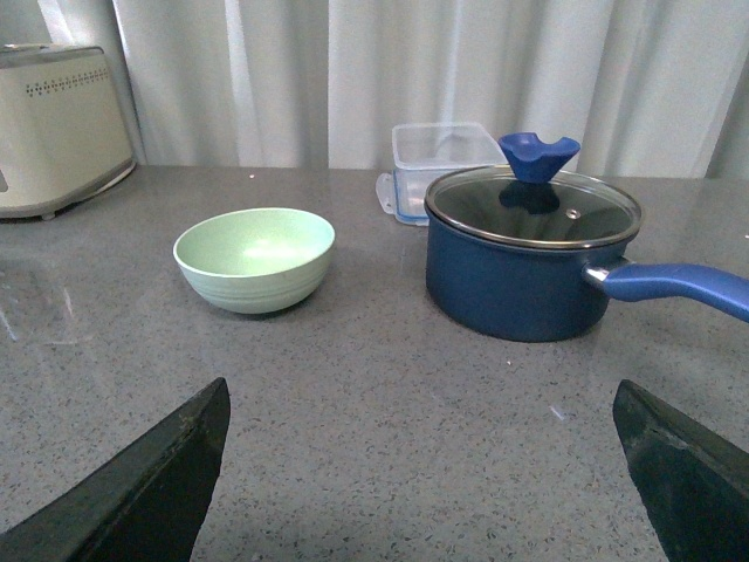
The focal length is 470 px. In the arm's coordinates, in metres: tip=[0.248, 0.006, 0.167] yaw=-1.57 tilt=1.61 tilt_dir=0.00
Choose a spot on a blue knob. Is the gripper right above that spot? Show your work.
Blue knob: pixel (538, 155)
Where the gripper would land: below the image
Error right in the image ≈ 0.110 m
Error up in the image ≈ 0.266 m
Image right, in the arm's axes = (cos(yaw), sin(yaw)) = (cos(-1.57), sin(-1.57)) = (0.001, -1.000)
Image up, in the arm's axes = (-sin(yaw), cos(yaw)) = (1.000, 0.001)
Move = error right * image right + error up * image up = 0.110 * (0.001, -1.000) + 0.266 * (1.000, 0.001) = (0.266, -0.110) m
New position = tip + move = (0.248, 0.006) + (0.266, -0.110) = (0.514, -0.104) m
Length of the move = sqrt(0.266^2 + (-0.110)^2) = 0.288 m
Lined up (within 0.02 m)? 0.288 >= 0.02, so no
